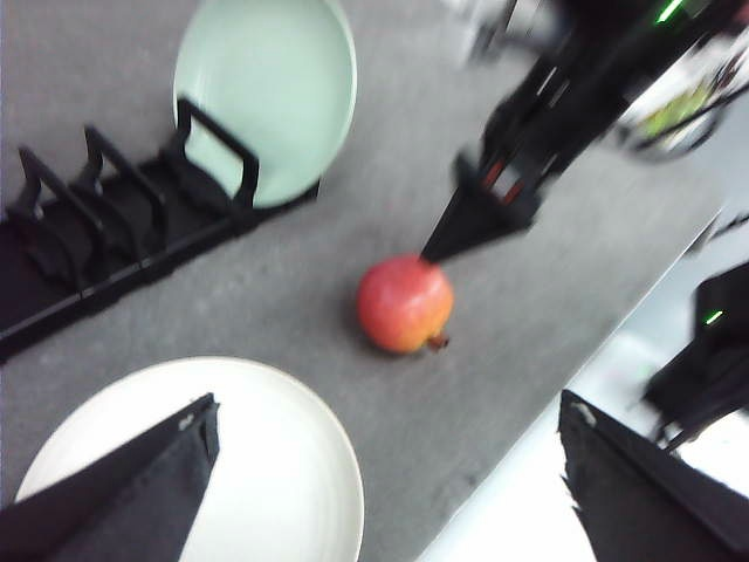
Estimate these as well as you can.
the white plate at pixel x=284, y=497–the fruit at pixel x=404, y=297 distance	16.7 cm
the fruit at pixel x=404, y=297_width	7.8 cm
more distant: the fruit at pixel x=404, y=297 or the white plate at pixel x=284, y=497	The fruit
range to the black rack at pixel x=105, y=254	39.6 cm
